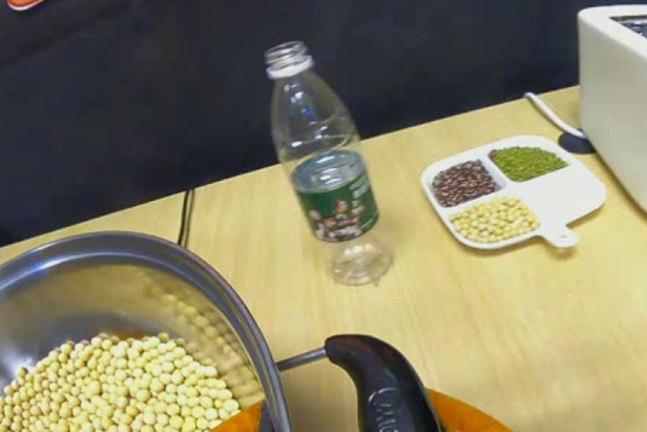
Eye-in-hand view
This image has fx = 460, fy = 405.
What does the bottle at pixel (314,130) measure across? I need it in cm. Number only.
5.5
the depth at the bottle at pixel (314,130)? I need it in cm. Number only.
31.0
